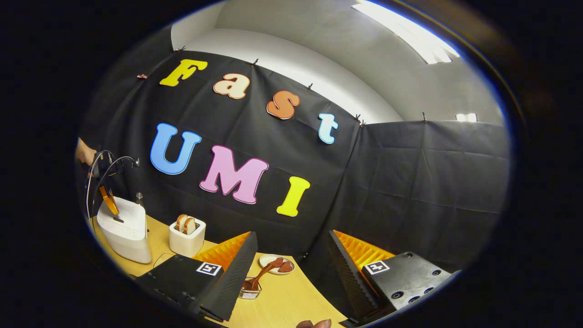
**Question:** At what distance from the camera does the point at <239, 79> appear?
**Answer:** Approximately 81.3 cm.

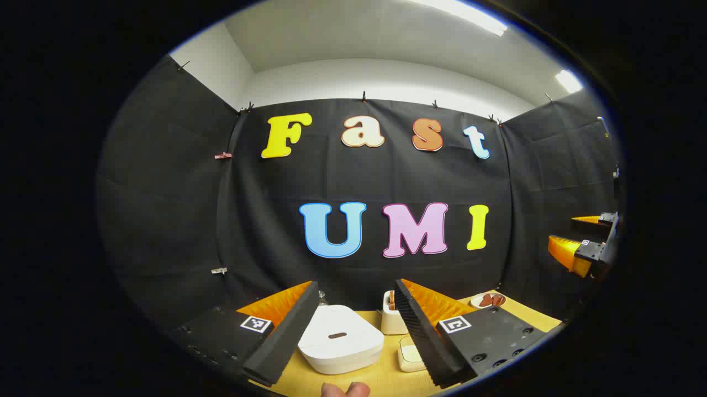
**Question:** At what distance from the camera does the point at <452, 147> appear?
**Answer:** Approximately 89.5 cm.

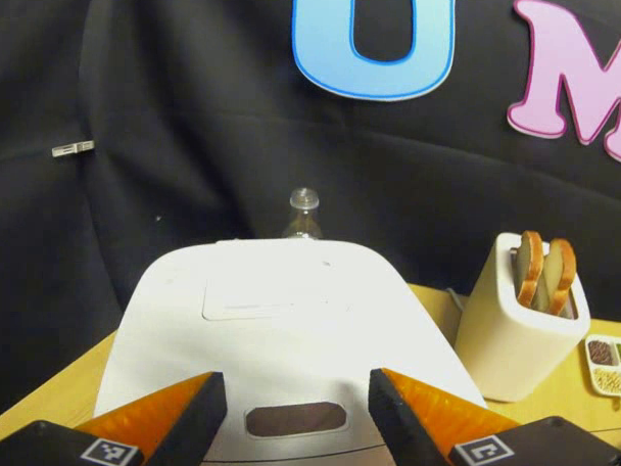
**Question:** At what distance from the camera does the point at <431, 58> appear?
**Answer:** Approximately 44.1 cm.

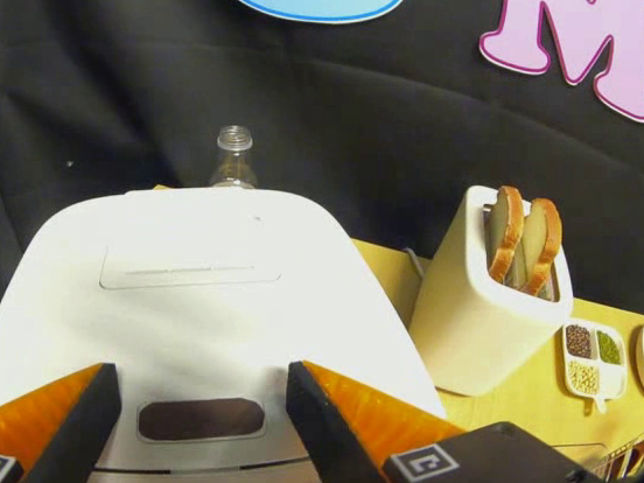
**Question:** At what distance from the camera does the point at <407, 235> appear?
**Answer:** Approximately 65.3 cm.

